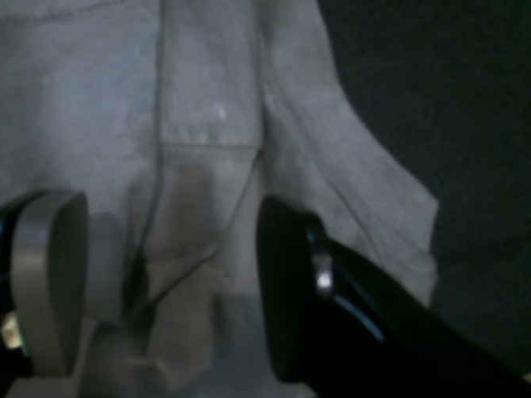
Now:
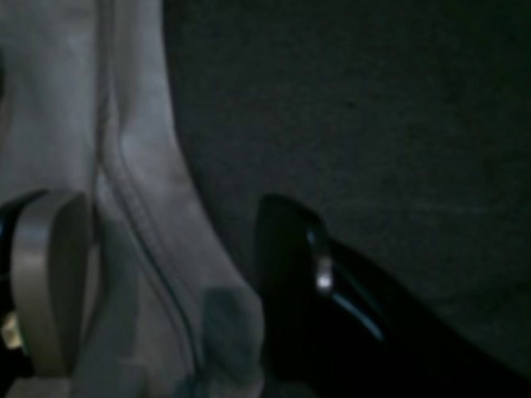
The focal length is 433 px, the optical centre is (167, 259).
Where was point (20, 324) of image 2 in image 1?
on the gripper
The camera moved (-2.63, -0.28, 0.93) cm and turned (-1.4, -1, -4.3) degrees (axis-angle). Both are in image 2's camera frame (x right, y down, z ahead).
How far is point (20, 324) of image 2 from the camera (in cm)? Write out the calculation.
Same point in image 1: it moves with the camera, so can't triangulate
Depth by eye ≈ 8.2 cm
